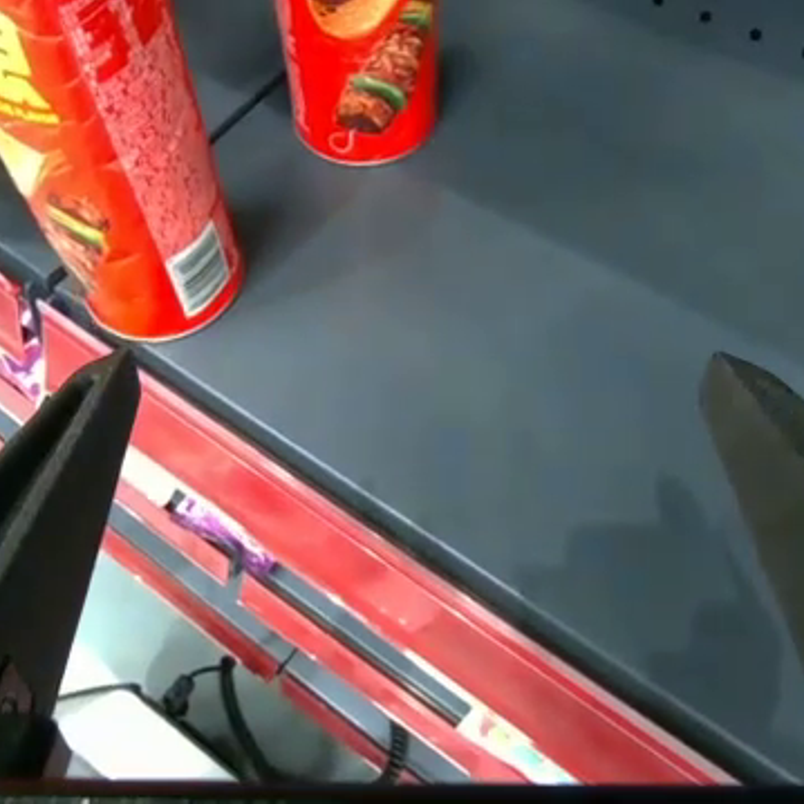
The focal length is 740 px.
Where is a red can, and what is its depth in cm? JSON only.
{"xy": [66, 72], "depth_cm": 17.9}
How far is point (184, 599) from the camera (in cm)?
106.8
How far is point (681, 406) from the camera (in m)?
0.266
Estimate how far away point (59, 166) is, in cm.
20.4
